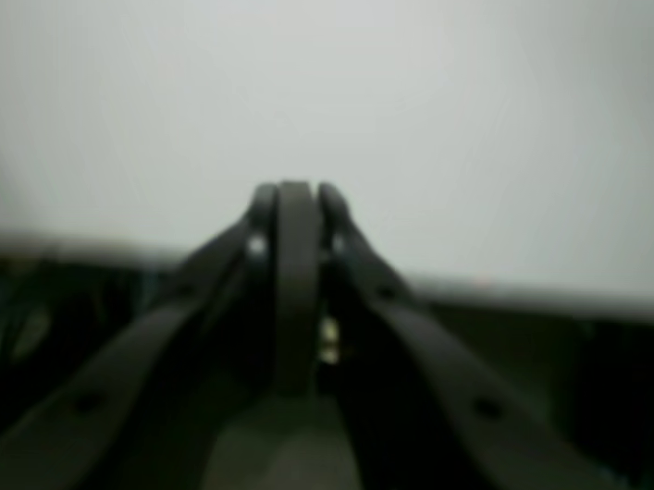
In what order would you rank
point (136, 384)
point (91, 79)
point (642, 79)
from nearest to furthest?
point (136, 384) → point (642, 79) → point (91, 79)

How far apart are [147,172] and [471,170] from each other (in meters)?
0.112

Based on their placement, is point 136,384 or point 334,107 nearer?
point 136,384

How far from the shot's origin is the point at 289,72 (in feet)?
0.532

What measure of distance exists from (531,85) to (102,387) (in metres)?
0.133

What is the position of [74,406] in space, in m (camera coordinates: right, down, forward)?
(-0.034, 0.022, 0.066)

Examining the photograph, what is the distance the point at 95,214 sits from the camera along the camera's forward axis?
0.189 m

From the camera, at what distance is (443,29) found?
0.488 feet

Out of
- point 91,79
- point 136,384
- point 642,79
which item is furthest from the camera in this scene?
point 91,79

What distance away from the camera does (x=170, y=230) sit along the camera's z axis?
0.181 m

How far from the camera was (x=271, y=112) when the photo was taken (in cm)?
16.5

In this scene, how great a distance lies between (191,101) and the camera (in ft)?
0.566

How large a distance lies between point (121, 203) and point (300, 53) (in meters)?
0.086

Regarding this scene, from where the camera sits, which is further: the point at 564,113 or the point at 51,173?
the point at 51,173

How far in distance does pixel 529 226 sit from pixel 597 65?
4.6 centimetres

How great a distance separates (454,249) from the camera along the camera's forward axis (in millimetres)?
155

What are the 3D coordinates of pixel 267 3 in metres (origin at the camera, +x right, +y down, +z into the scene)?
(-0.020, -0.078, 0.162)

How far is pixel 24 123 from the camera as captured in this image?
19.3cm

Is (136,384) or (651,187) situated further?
(651,187)

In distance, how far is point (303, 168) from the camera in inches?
6.48

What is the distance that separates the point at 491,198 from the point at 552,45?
0.144ft

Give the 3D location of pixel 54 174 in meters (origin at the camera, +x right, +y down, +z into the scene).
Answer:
(-0.109, -0.028, 0.192)

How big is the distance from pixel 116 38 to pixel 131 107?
2.6 centimetres
